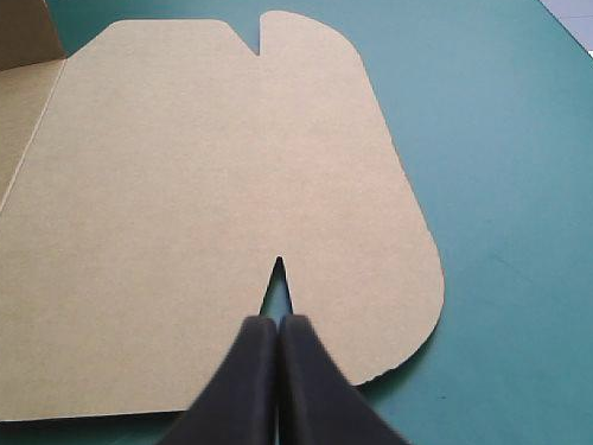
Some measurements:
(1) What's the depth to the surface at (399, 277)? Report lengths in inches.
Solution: 14.1
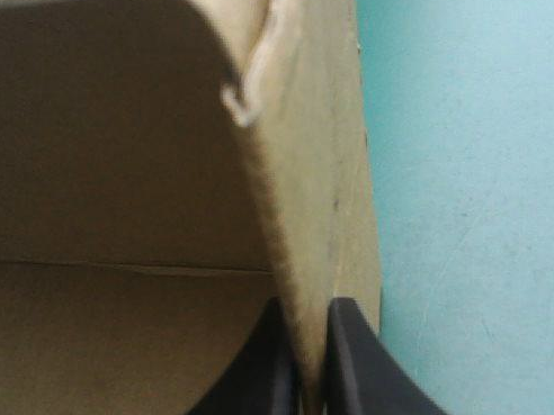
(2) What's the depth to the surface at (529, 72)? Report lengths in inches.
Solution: 11.6
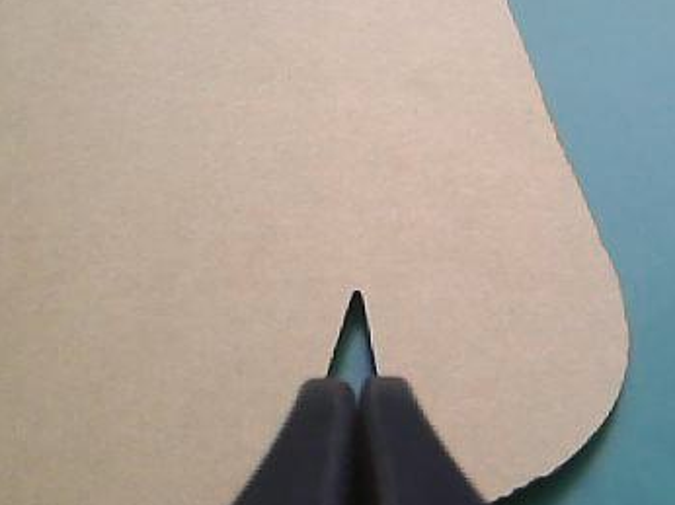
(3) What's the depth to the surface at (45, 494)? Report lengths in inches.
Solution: 11.9
